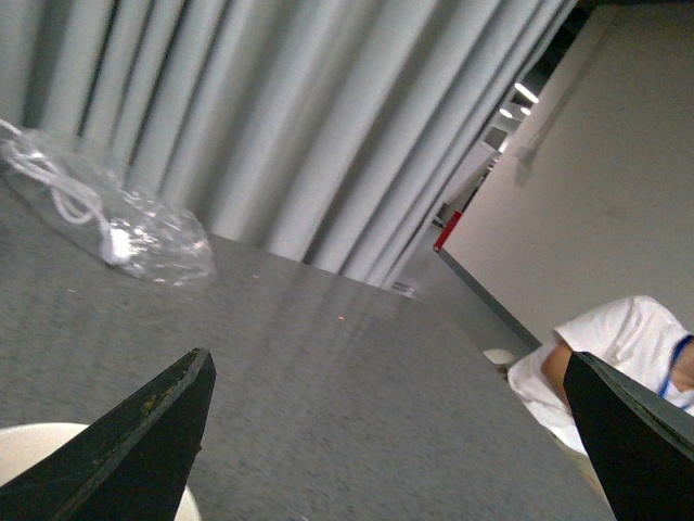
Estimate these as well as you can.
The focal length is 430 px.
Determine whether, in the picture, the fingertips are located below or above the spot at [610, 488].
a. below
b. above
b
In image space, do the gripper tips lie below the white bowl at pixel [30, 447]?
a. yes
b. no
b
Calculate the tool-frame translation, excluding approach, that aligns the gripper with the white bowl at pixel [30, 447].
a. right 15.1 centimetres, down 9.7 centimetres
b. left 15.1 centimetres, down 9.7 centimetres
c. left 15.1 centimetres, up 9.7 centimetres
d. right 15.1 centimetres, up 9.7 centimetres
b
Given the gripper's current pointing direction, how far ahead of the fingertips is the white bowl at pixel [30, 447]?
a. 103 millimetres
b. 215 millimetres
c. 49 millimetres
c
